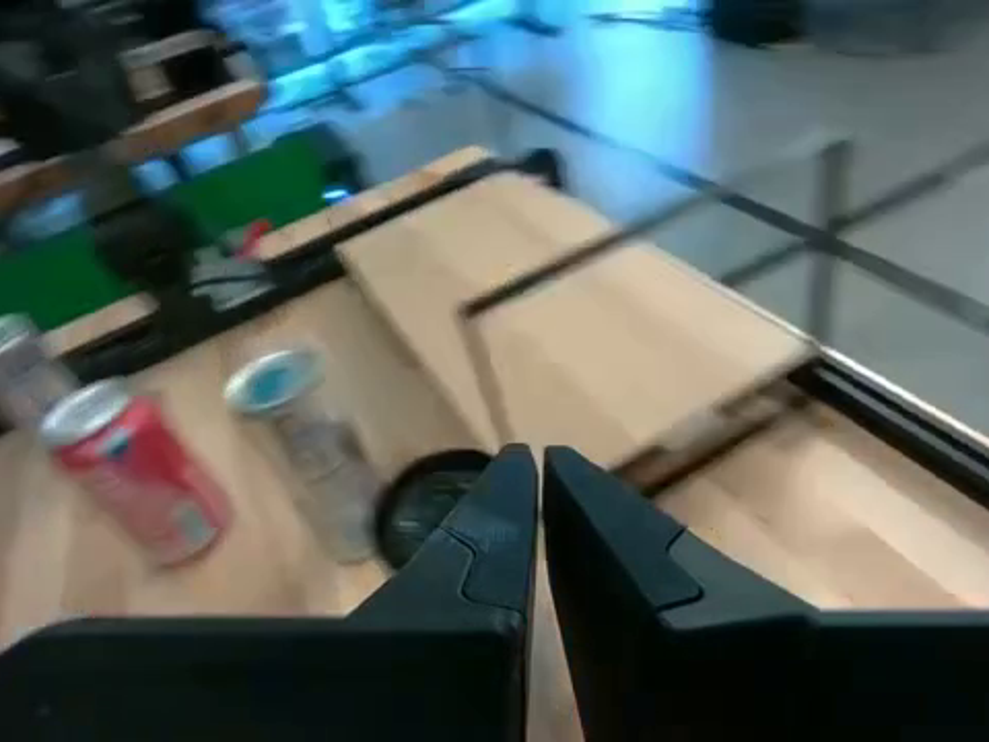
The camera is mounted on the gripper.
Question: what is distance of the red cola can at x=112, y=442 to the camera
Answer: 38.3 cm

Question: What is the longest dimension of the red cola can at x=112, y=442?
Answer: 12.9 cm

